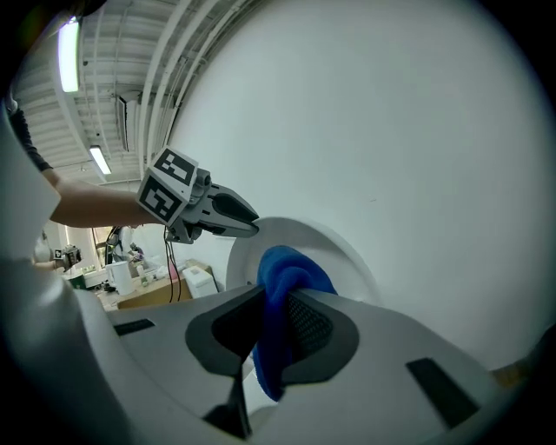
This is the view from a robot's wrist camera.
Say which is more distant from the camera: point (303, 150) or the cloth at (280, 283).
point (303, 150)
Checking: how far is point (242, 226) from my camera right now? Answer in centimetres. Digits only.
21.9
